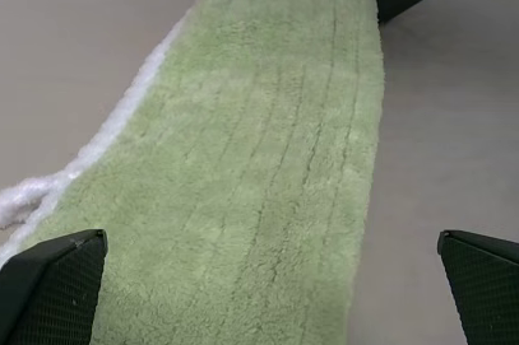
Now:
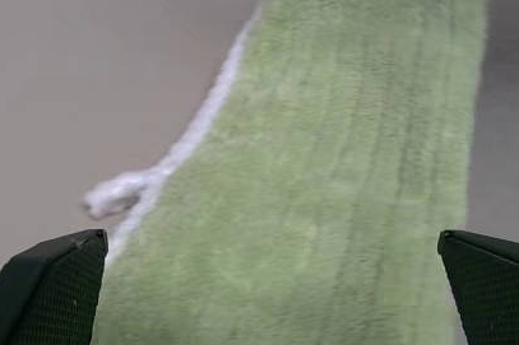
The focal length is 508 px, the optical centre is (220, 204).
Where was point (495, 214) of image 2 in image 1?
[401, 220]
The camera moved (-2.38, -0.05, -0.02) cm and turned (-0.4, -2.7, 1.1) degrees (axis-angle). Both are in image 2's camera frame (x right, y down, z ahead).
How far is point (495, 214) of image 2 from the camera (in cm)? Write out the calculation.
Match in image 1: (401, 220)
Lens distortion: small
Corrected for the turn = (401, 220) rotated by (0.4, 2.7, -1.1) degrees = (429, 213)
Disparity in x = 429 - 495 = -66 px
Pixels from centre = 429 - 220 = 209 px
Depth = (focal length * move right - pixels from centre * move ahead) / disparity = (508 * (-2.38) - 209 * (-0.02)) / (-66) = (-1209.04 - (-4.18)) / (-66) = -1204.86 / (-66) = 18.3 cm
